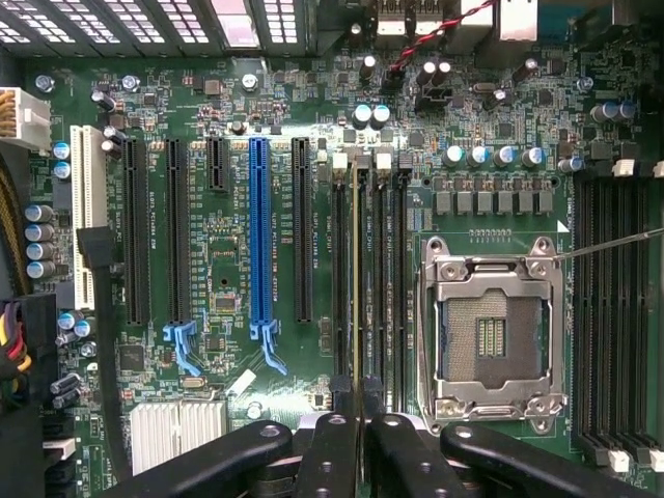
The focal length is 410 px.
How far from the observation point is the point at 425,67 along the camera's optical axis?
193 millimetres

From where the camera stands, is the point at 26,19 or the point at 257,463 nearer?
the point at 257,463

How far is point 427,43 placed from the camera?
197 millimetres

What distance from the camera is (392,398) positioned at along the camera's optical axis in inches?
8.12

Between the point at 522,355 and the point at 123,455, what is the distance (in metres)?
0.207

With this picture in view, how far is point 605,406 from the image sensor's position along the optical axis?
0.210m

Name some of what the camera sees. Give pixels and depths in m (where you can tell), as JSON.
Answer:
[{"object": "ram", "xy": [356, 280]}, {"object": "processor socket", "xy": [493, 327], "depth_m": 0.208}]

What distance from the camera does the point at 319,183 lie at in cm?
20.5

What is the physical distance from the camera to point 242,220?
204mm

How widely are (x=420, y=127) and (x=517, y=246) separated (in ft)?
0.257

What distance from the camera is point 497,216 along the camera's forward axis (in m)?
0.208

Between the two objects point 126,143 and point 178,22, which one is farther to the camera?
point 126,143

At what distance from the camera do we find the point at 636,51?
0.688ft

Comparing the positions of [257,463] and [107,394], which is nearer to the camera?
[257,463]

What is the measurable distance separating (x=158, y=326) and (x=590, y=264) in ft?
0.733

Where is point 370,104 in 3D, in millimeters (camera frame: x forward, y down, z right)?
(205, -75, 20)

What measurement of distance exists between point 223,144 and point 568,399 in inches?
8.61

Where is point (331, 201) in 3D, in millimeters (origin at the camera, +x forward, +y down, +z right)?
(204, -26, 0)
